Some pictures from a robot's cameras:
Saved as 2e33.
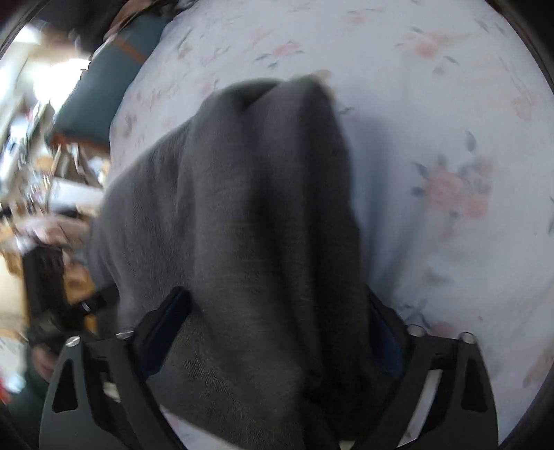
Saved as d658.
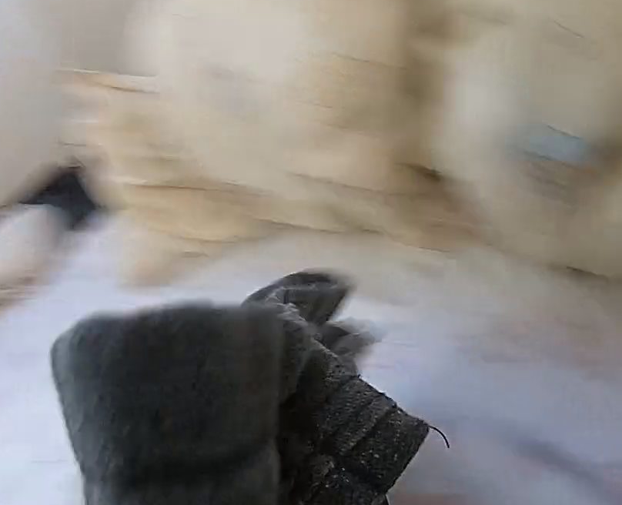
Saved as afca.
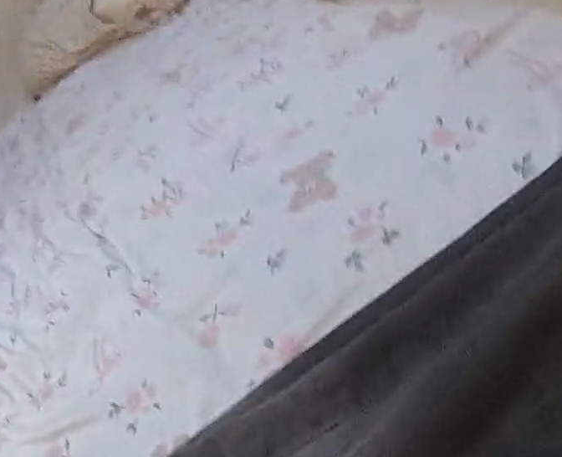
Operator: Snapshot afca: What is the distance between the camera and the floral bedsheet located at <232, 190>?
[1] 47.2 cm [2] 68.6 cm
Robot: 1
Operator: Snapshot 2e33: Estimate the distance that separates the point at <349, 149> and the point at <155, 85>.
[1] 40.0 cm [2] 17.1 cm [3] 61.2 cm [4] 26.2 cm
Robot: 1
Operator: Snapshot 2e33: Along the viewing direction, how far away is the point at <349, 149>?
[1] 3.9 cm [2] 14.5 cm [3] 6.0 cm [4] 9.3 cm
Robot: 4
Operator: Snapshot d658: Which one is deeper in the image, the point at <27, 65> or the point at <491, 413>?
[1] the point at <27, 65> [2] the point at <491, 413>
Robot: 1
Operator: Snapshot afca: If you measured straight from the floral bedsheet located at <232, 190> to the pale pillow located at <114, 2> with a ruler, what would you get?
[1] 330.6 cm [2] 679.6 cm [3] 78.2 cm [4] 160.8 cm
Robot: 3
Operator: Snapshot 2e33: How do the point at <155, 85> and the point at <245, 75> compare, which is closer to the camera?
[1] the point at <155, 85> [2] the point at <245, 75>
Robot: 2
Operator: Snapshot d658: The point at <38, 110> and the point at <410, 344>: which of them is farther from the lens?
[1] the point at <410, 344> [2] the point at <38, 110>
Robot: 2
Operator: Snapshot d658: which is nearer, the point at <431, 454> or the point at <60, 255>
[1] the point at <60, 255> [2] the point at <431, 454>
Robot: 2
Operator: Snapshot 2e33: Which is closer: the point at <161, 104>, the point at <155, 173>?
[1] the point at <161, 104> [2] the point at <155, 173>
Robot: 2
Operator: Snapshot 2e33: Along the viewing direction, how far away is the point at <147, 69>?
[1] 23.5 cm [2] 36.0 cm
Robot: 2
